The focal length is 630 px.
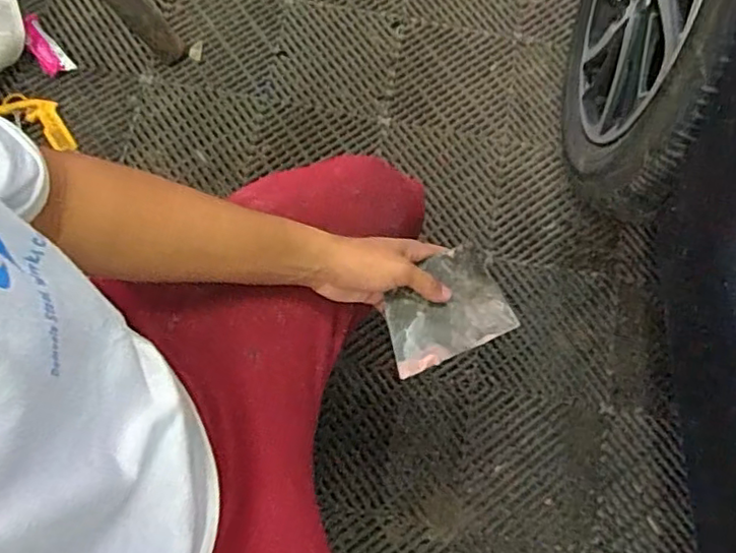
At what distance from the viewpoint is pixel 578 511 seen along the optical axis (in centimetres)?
90.5

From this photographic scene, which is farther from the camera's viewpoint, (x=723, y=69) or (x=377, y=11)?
(x=377, y=11)

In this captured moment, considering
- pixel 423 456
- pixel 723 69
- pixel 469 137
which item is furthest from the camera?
pixel 469 137

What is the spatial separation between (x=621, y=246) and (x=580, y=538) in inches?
17.45

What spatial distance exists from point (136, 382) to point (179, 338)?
13.0 centimetres

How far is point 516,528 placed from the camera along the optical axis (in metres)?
0.896

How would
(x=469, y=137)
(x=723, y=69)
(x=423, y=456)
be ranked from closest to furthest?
(x=723, y=69) < (x=423, y=456) < (x=469, y=137)

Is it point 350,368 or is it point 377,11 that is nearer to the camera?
point 350,368

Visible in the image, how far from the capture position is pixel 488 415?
3.057 ft

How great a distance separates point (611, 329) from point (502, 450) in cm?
25.3

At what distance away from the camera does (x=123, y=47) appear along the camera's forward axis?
105.1 centimetres

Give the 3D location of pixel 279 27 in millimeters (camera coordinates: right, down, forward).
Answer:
(-152, -428, 1083)

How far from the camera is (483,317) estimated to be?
0.644m

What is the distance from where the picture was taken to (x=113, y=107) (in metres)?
1.030

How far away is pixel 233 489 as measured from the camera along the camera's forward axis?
0.575 meters

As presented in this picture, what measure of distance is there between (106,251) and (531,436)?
0.668 m

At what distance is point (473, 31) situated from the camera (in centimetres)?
108.7

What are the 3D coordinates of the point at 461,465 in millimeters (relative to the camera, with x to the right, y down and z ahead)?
(135, 271, 913)

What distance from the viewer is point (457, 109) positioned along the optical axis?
3.449 ft

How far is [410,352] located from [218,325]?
0.605 feet

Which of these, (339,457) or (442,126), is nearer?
(339,457)

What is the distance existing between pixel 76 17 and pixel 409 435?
86.7cm

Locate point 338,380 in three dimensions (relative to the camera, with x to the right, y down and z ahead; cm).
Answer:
(-4.4, 15.5, 94.5)
